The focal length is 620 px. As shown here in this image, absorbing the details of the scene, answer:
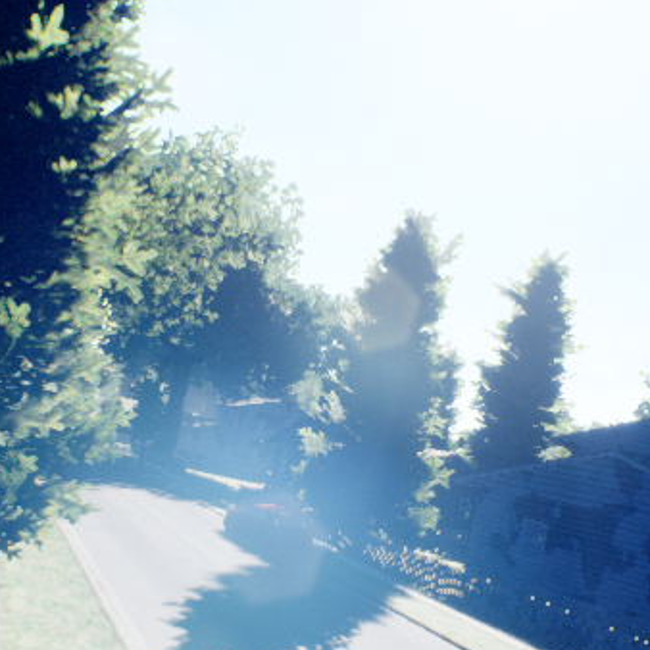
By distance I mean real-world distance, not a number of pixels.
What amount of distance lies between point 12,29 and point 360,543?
854 inches

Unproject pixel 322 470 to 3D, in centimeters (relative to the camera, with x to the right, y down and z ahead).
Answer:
(-12, 640, 2592)

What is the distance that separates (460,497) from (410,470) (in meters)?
22.4

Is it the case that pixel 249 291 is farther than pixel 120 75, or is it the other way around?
pixel 249 291

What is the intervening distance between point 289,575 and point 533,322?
39.0 metres

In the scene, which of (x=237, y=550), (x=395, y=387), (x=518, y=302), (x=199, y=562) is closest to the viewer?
(x=199, y=562)

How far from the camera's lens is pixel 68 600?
11.6 metres

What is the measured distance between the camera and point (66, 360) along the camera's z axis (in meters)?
12.0

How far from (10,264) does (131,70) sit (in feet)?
16.3

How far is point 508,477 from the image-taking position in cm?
2460

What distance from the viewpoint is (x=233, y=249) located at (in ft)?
177

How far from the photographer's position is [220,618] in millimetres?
12971

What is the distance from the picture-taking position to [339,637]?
44.2 ft

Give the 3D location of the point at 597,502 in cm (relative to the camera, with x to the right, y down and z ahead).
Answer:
(1017, 673, 2214)

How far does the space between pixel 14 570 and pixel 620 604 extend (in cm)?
1940

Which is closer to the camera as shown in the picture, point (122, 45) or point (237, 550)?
point (122, 45)

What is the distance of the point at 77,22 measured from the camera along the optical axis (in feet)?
41.7

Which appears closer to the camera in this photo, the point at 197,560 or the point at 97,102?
the point at 97,102

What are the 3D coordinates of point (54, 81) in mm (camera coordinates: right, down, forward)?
(-4277, -3741, 10460)

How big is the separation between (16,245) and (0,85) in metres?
2.61

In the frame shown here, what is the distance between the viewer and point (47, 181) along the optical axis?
432 inches

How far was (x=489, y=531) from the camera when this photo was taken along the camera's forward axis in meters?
24.3

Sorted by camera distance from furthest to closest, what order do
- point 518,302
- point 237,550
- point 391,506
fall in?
point 518,302 → point 391,506 → point 237,550
